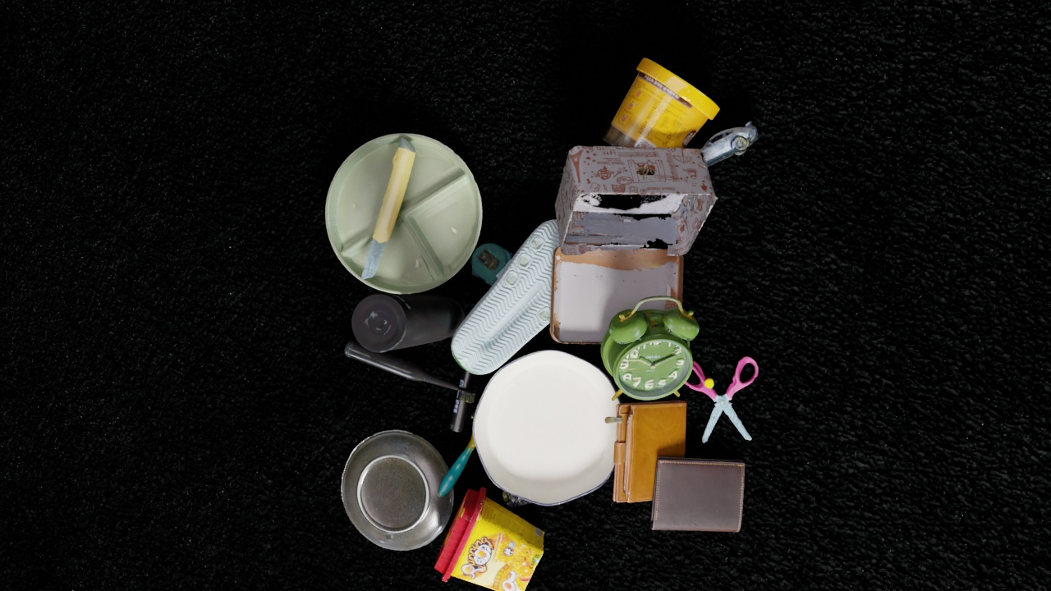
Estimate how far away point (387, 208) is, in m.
1.054
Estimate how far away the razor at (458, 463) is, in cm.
108.0
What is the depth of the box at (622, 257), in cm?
97.2
